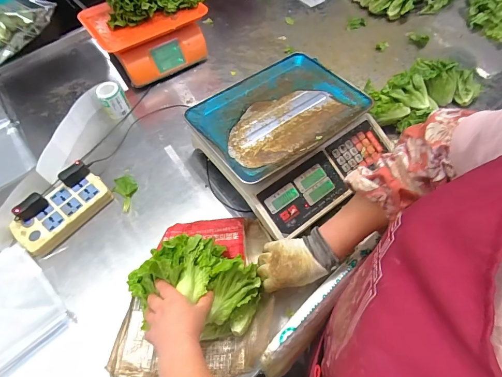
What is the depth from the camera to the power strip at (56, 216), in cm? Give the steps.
Opposite edges: (20, 245), (101, 179)
Actual size across the view ≈ 21.4 cm
Size in pixels = √((101 - 20)² + (245 - 179)²) = 104 px
Focal length ≈ 300 px
Depth = focal length × actual size / size in pixels = 300 × 21.4 / 104 = 61.7 cm
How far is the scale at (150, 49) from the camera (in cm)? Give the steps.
Opposite edges: (78, 14), (207, 14)
Actual size across the view ≈ 36.8 cm
Size in pixels = 207 - 78 = 129 px
Depth = focal length × actual size / size in pixels = 300 × 36.8 / 129 = 85.6 cm
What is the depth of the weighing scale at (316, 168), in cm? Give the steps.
Opposite edges: (238, 81), (342, 204)
Actual size across the view ≈ 34.2 cm
Size in pixels = √((342 - 238)² + (204 - 81)²) = 161 px
Depth = focal length × actual size / size in pixels = 300 × 34.2 / 161 = 63.7 cm
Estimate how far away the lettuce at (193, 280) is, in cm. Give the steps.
Opposite edges: (131, 271), (248, 329)
Actual size across the view ≈ 20.9 cm
Size in pixels = √((248 - 131)² + (329 - 271)²) = 131 px
Depth = focal length × actual size / size in pixels = 300 × 20.9 / 131 = 47.9 cm
